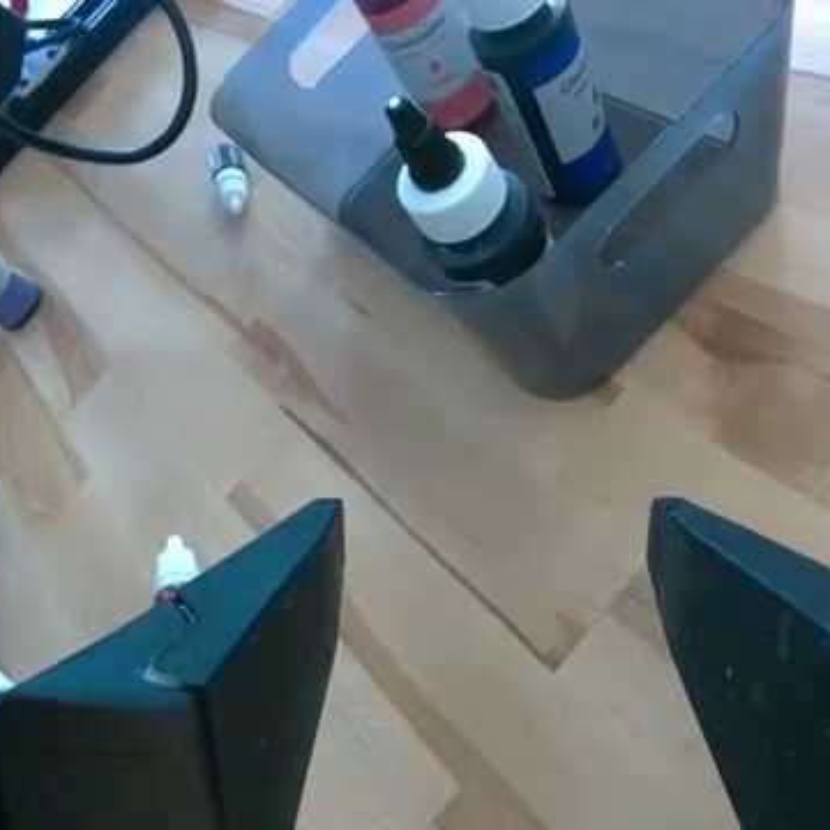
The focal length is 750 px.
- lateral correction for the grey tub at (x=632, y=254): right
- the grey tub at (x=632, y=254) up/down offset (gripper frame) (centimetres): up 2.1
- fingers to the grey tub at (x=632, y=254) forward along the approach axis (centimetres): 12.6
